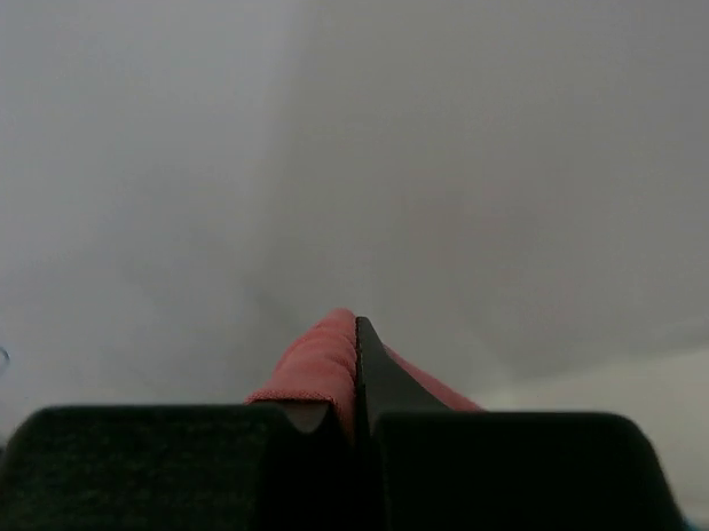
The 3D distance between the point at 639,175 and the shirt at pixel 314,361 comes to 413 millimeters.
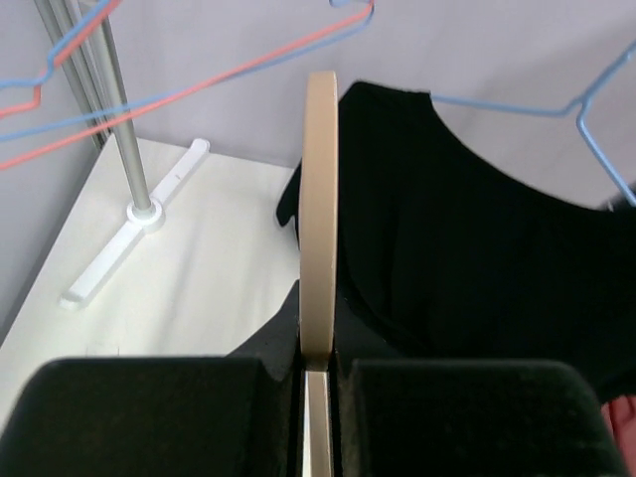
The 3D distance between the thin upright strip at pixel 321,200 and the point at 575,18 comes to 608 millimeters.
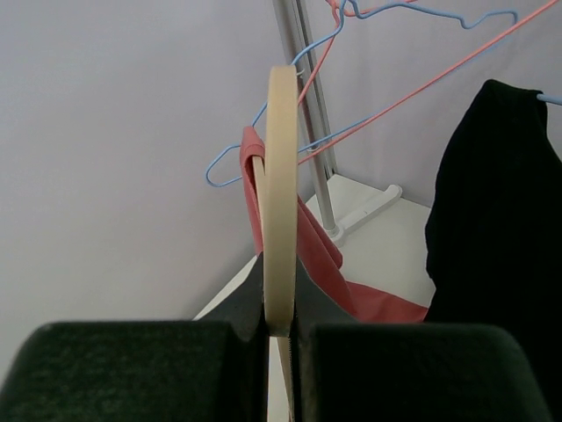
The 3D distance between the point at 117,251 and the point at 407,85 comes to 547 millimeters.
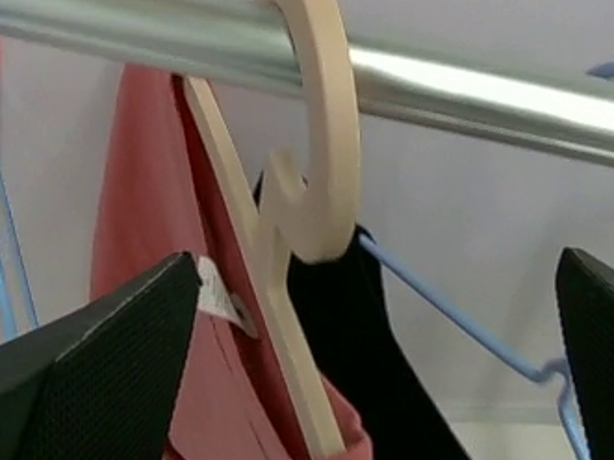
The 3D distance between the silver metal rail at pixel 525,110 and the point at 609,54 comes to 330 millimeters.
